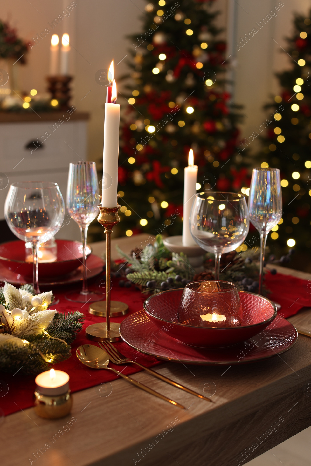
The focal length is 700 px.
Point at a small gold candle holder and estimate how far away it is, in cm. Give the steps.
Location: (107, 327)
Edges: (102, 340), (109, 207)
Span in pixels = √((109 − 102)² + (340 − 207)²) = 133 px
Physical span ≈ 20.9 cm
Distance = focal length × physical span / span in pixels = 700 × 20.9 / 133 = 110.0 cm
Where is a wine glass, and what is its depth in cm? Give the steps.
Location: (83, 215)
Edges: (82, 161), (83, 301)
Span in pixels = √((83 − 82)² + (301 − 161)²) = 140 px
Physical span ≈ 26.4 cm
Distance = focal length × physical span / span in pixels = 700 × 26.4 / 140 = 132.0 cm
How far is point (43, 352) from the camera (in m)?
0.97
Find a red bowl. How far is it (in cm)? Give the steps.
Location: (210, 335)
Edges: (147, 315), (270, 321)
Span in pixels = √((270 − 147)² + (321 − 315)²) = 123 px
Physical span ≈ 18.3 cm
Distance = focal length × physical span / span in pixels = 700 × 18.3 / 123 = 104.1 cm
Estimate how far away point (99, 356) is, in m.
1.03
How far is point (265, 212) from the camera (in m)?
1.26
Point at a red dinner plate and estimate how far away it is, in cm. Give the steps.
Location: (208, 356)
Edges: (122, 338), (290, 347)
Span in pixels = √((290 − 122)² + (347 − 338)²) = 168 px
Physical span ≈ 25.1 cm
Distance = focal length × physical span / span in pixels = 700 × 25.1 / 168 = 104.6 cm
